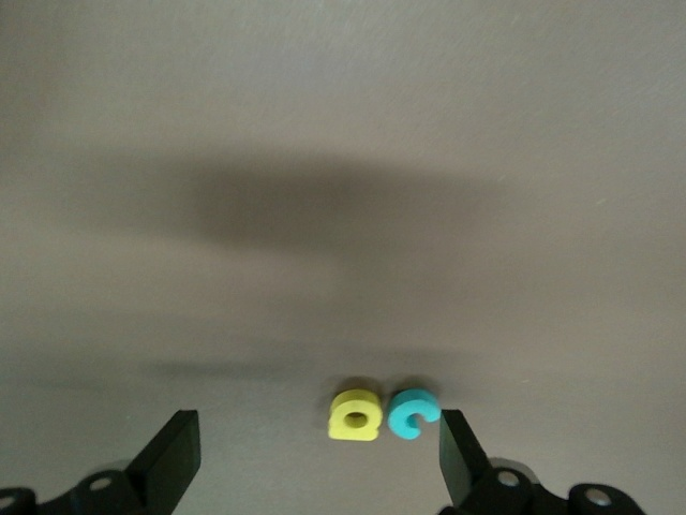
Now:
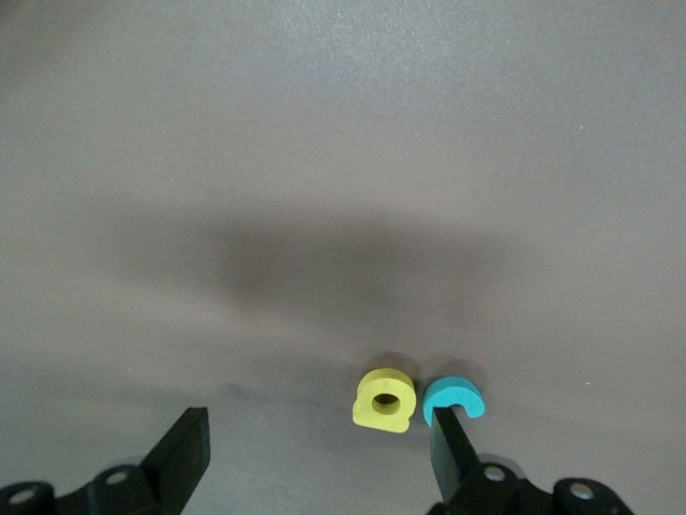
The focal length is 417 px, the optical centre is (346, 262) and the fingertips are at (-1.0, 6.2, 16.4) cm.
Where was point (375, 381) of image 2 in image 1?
[345, 403]
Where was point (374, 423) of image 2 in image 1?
[346, 435]
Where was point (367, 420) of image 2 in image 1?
[340, 434]
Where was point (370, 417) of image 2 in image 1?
[342, 432]
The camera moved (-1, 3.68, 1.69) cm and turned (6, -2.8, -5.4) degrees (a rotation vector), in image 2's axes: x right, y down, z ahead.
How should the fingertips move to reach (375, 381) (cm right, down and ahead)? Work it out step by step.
Same point in image 1: (345, 403)
Lens distortion: small
With the camera's turn undone = (345, 403) rotated by (-6, 2.8, 5.4) degrees = (350, 454)
Shift in y = 454 - 381 = 73 px
Pixels from centre = 454 - 262 = 192 px
Depth = (focal length * move down - pixels from centre * move ahead) / shift = (417 * 3.68 - 192 * 1.69) / 73 = (1534.56 - 324.48) / 73 = 1210.08 / 73 = 16.6 cm
Right of the camera = (x - centre x) * depth / focal length = (375 - 346) * 16.6 / 417 = 1.2 cm
Down from the camera = (y - centre y) * depth / focal length = (381 - 262) * 16.6 / 417 = 4.7 cm
From the fingertips = (right, down, depth) - fingertips = (1.2, 4.7, 16.6) - (-1.0, 6.2, 16.4) = (2.2, -1.5, 0.2) cm
If I closed now, would that point be between the fingertips? maybe
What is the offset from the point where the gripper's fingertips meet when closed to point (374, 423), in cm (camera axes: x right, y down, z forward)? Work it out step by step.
Same point in image 1: (346, 435)
Lens distortion: small
With the camera's turn undone = (346, 435) rotated by (-6, 2.8, 5.4) degrees = (348, 489)
Shift in y = 489 - 423 = 66 px
Pixels from centre = 489 - 262 = 227 px
Depth = (focal length * move down - pixels from centre * move ahead) / shift = (417 * 3.68 - 227 * 1.69) / 66 = (1534.56 - 383.63) / 66 = 1150.93 / 66 = 17.4 cm
Right of the camera = (x - centre x) * depth / focal length = (374 - 346) * 17.4 / 417 = 1.2 cm
Down from the camera = (y - centre y) * depth / focal length = (423 - 262) * 17.4 / 417 = 6.7 cm
From the fingertips = (right, down, depth) - fingertips = (1.2, 6.7, 17.4) - (-1.0, 6.2, 16.4) = (2.2, 0.5, 1.0) cm
If I closed now, would that point be between the fingertips? maybe
